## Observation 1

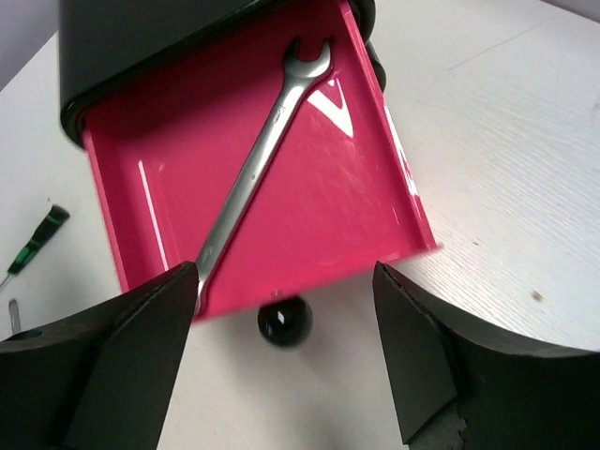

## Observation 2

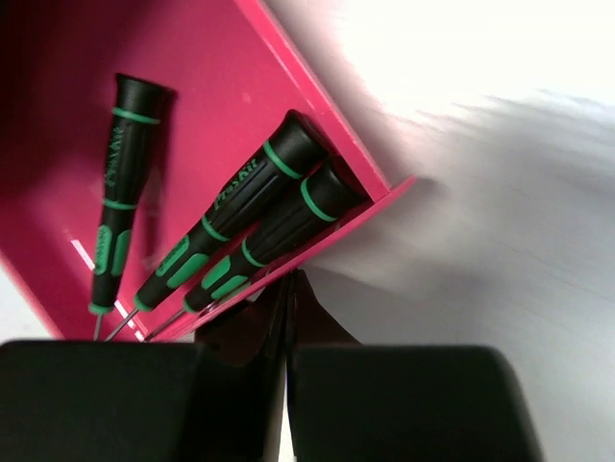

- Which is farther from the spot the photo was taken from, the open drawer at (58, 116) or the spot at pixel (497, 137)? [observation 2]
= open drawer at (58, 116)
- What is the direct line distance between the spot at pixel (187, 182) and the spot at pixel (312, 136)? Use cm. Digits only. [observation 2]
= 6.5
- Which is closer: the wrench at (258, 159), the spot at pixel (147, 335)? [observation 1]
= spot at pixel (147, 335)
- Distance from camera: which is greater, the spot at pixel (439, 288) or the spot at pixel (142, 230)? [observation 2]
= spot at pixel (142, 230)
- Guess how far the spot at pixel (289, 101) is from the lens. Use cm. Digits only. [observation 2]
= 12.4
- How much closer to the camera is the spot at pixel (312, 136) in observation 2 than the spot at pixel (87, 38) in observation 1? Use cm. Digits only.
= 10.1
